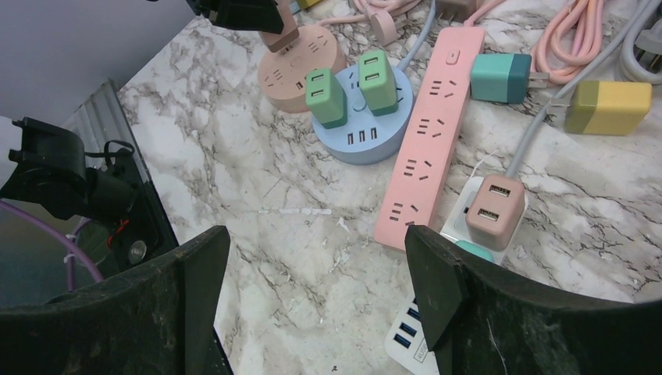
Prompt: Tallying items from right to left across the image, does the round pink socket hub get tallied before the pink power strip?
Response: no

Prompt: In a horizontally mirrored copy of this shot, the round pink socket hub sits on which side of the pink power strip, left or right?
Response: right

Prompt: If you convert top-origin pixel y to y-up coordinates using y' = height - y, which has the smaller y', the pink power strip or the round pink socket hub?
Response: the pink power strip

